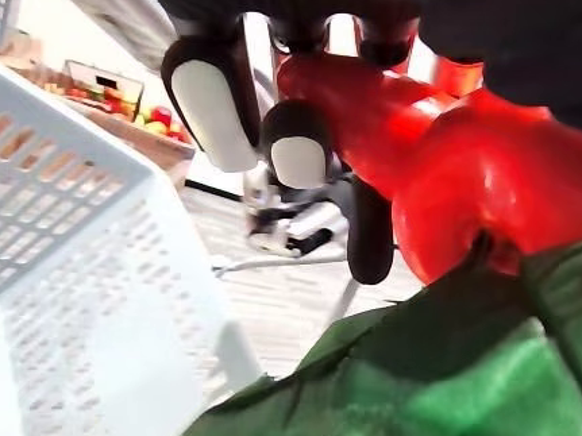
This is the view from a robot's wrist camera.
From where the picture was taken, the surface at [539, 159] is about 79 mm away.
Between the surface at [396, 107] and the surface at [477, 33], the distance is 61 mm.
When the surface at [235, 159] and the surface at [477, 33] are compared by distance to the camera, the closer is the surface at [477, 33].
